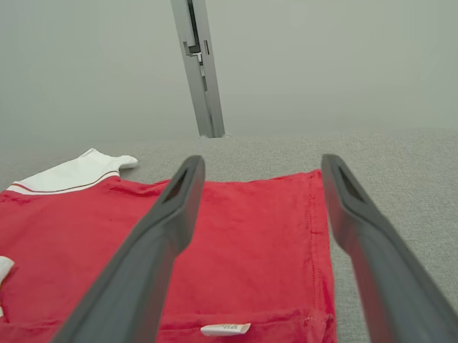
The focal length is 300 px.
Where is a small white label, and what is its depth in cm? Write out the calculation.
Location: (221, 328)
Edges: (200, 330), (248, 329)
Apparent size = sqrt((248 - 200)^2 + (330 - 329)^2) = 48 px
Real size: about 3.1 cm
Distance = focal length * real size / apparent size = 300 * 3.1 / 48 = 19.4 cm
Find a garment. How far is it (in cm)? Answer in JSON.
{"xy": [253, 268], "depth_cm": 26.0}
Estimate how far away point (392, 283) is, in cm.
6.3
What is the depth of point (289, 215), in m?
0.310
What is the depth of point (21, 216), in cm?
34.6
